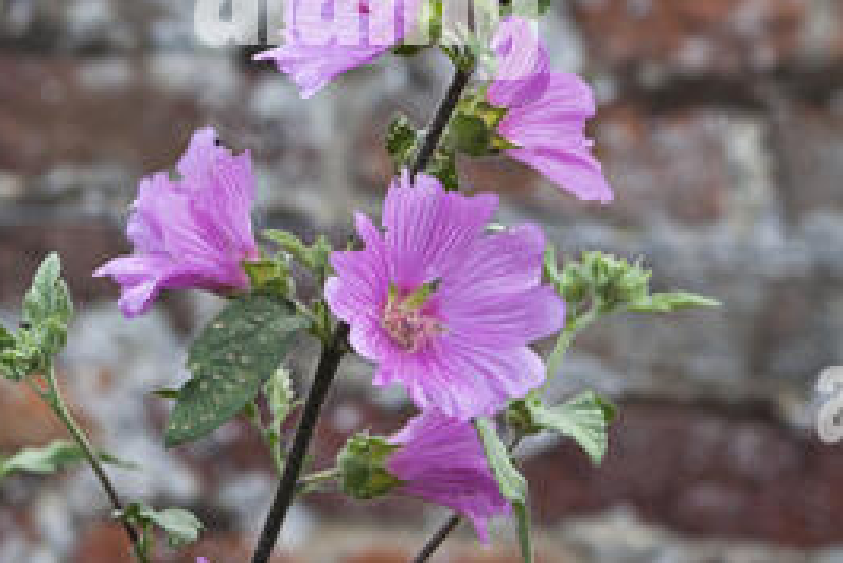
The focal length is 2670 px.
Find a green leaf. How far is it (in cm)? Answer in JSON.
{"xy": [233, 364], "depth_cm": 83.8}
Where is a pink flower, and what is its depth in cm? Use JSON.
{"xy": [446, 300], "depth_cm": 85.6}
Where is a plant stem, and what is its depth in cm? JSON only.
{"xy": [284, 491], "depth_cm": 85.6}
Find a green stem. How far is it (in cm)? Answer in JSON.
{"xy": [128, 532], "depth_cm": 90.0}
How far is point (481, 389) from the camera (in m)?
0.825
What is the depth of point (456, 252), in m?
0.843
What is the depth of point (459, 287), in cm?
85.5
